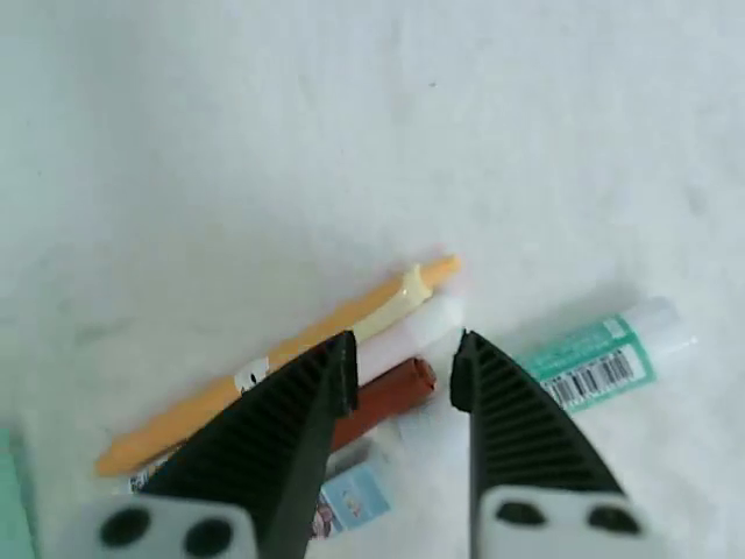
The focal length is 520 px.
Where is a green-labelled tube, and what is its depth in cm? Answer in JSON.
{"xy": [594, 354], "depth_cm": 14.6}
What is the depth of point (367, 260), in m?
0.182
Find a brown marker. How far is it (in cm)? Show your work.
Position in the image: (391, 396)
Opposite edges: (367, 383), (386, 418)
Size in the image = √((386 - 367)² + (418 - 383)²) = 40 px
Actual size ≈ 1.2 cm
Depth = focal length × actual size / size in the image = 520 × 1.2 / 40 = 15.6 cm
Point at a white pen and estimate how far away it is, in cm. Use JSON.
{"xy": [409, 332], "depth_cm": 17.2}
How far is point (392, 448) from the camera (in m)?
0.178
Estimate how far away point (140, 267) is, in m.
0.187
